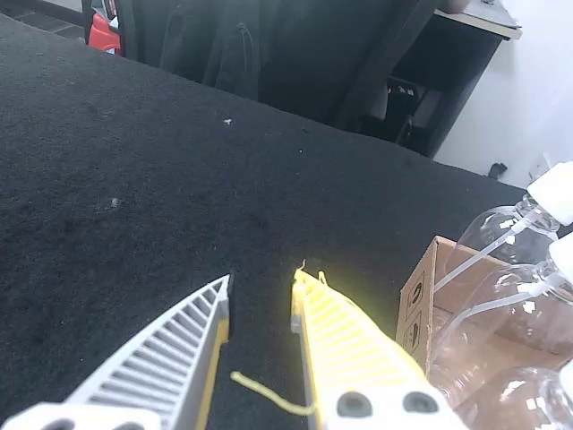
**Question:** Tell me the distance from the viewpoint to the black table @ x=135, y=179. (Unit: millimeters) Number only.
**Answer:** 300

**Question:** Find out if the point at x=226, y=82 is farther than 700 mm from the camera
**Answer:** no

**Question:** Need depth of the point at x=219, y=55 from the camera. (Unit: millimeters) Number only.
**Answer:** 554

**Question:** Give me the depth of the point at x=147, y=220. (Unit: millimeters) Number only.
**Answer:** 275

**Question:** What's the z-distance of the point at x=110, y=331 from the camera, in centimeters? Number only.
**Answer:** 21.5

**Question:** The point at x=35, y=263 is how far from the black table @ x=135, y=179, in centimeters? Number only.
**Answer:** 9.2

